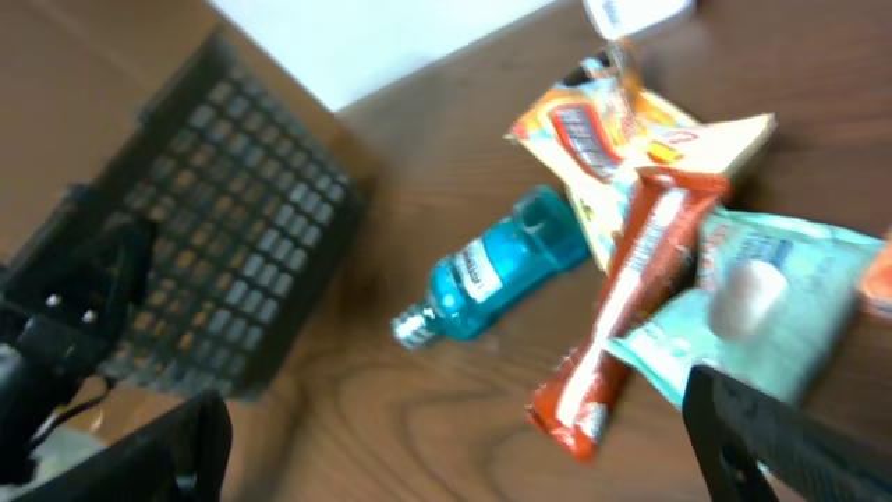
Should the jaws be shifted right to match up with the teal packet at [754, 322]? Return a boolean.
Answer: true
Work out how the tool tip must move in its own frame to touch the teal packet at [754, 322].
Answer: 14.2 centimeters right, 4.5 centimeters down and 10.2 centimeters forward
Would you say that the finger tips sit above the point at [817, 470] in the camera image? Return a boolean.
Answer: true
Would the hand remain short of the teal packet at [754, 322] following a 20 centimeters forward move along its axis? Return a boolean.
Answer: false
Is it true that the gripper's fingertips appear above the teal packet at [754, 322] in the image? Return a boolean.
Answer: false
